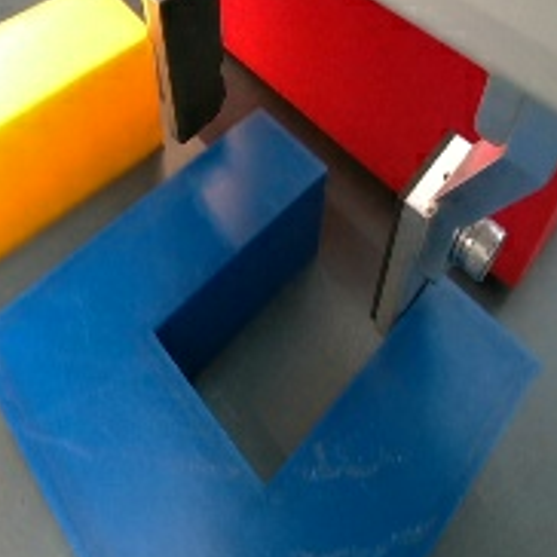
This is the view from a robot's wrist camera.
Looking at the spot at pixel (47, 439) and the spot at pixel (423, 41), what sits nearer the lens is the spot at pixel (47, 439).
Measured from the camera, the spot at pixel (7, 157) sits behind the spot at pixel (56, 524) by 1.0 inches.
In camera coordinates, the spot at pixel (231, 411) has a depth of 5.5 inches.
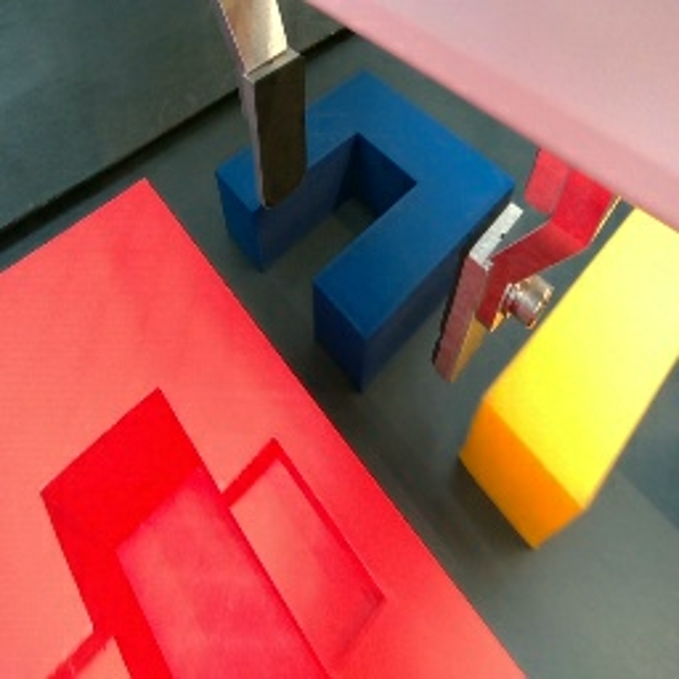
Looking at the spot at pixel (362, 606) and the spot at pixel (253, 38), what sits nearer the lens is the spot at pixel (362, 606).
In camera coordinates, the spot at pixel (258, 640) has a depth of 5.1 inches.
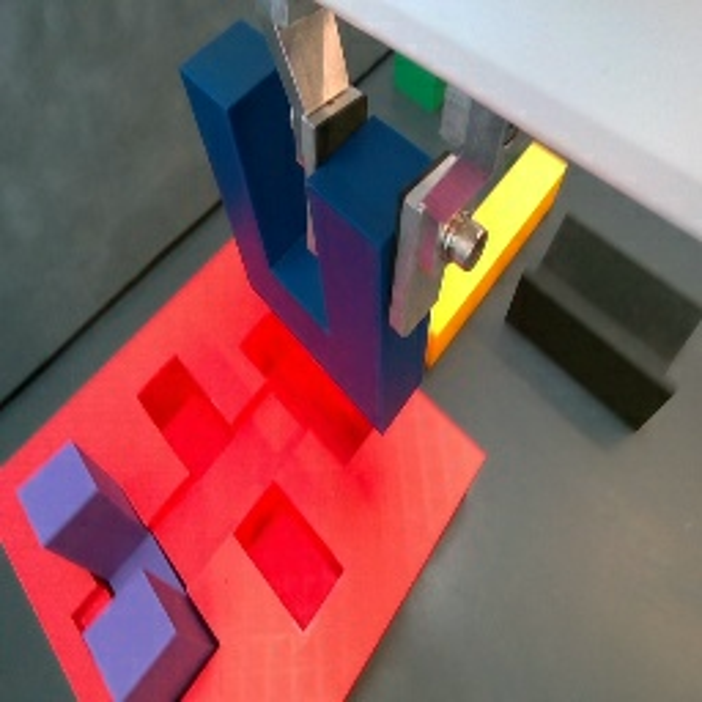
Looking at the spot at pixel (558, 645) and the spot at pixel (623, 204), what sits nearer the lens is the spot at pixel (558, 645).
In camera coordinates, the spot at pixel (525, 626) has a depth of 11.1 inches.
